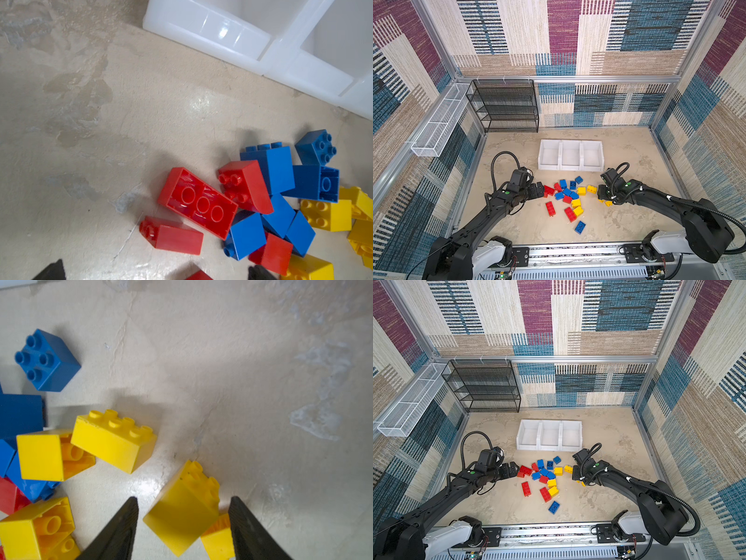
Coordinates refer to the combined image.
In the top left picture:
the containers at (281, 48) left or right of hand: right
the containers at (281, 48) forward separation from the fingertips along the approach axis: 5.1 in
